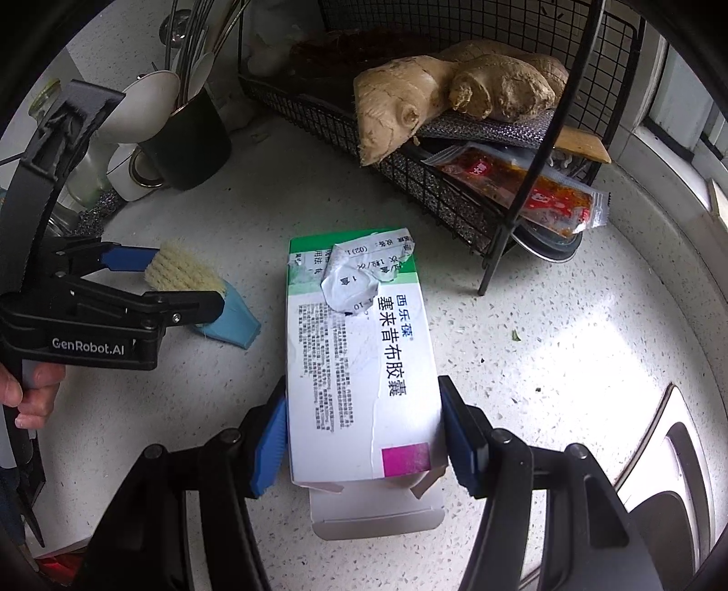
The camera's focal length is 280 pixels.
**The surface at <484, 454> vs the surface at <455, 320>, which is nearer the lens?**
The surface at <484, 454>, by the look of it.

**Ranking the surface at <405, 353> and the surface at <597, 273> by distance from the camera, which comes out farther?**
The surface at <597, 273> is deeper.

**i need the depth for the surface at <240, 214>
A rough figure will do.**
It's 10 inches away.

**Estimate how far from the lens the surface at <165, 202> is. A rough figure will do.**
About 11 inches from the camera.

